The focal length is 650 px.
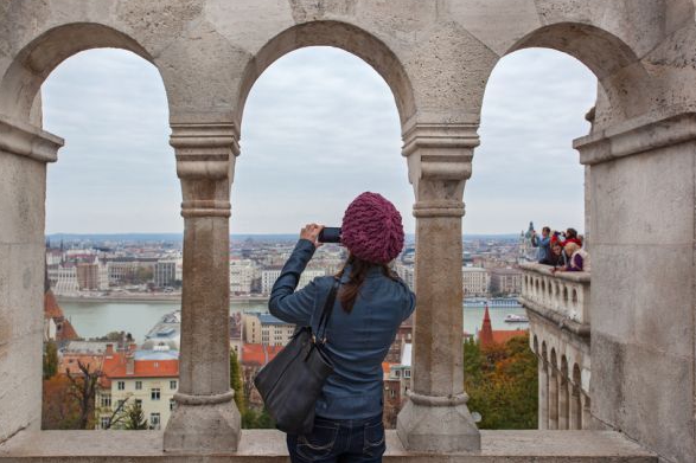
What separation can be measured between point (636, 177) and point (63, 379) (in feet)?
104

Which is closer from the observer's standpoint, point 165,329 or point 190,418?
point 190,418

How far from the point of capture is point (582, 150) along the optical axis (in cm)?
391

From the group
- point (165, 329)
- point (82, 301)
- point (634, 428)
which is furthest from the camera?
point (82, 301)

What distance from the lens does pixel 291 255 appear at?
7.97 ft

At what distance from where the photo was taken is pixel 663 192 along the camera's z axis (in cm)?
310

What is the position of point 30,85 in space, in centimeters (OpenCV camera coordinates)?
(-167, -77, 345)

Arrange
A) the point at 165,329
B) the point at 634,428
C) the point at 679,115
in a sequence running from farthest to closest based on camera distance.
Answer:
the point at 165,329, the point at 634,428, the point at 679,115

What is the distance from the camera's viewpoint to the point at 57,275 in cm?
6659

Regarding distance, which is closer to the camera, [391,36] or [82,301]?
[391,36]

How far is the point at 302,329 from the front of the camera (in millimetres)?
2371

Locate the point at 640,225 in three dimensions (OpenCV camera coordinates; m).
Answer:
(1.53, -0.03, 3.34)

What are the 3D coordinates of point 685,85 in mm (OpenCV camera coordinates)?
(1560, -673, 2953)

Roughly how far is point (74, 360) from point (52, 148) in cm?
3450

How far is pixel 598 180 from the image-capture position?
12.7ft

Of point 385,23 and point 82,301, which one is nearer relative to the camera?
point 385,23

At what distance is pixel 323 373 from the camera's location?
228 centimetres

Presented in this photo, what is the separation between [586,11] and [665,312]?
1516 mm

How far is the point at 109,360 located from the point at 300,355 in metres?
35.1

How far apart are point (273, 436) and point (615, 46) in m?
2.66

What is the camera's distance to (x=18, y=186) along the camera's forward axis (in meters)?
3.44

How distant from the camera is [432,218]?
316cm

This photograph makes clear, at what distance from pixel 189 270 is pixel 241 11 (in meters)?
1.28
